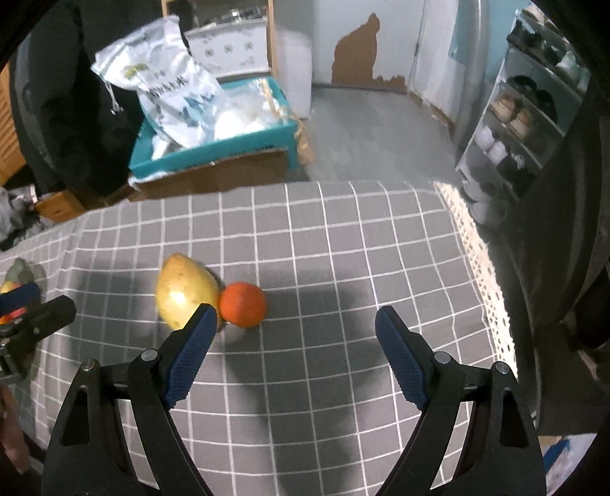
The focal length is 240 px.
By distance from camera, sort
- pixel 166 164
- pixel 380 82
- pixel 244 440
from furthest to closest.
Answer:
1. pixel 380 82
2. pixel 166 164
3. pixel 244 440

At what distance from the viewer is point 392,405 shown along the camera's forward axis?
174 mm

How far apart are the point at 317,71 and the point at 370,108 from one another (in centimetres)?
43.3

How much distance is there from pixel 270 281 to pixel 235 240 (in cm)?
6.3

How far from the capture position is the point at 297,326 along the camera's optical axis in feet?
0.74

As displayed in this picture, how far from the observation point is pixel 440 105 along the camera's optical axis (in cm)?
111.0

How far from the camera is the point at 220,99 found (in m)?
0.38

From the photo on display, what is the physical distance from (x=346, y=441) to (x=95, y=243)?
397mm

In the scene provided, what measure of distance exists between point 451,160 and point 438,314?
1.08 metres

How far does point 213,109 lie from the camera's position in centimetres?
40.1

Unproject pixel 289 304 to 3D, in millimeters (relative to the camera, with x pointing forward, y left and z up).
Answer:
(236, 6, -59)

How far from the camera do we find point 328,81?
1.26 meters

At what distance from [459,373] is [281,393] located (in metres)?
0.18

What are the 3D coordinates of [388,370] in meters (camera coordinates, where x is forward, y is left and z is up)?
(0.192, -0.091, -0.120)

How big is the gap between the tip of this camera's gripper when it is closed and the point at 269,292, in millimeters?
116

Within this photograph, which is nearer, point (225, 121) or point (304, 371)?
point (304, 371)

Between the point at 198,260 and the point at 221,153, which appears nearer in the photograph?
the point at 198,260

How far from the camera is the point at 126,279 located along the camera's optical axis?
239 mm

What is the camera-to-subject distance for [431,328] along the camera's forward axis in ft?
0.67

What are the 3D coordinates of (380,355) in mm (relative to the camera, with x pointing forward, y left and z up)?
(202, -84, -106)

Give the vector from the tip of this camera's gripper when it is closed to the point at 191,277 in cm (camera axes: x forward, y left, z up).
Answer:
(5.8, 9.0, 1.0)

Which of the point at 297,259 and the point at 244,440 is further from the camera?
the point at 297,259

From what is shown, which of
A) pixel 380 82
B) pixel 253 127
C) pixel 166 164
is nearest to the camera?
pixel 166 164

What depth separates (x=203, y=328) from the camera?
9.5cm

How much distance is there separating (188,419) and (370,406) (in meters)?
0.18

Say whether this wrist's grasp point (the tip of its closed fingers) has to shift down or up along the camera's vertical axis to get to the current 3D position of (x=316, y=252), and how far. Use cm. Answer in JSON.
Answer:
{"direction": "up", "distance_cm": 3.0}

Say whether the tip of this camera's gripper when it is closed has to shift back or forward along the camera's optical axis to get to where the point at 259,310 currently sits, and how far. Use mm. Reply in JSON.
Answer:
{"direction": "forward", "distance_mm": 74}
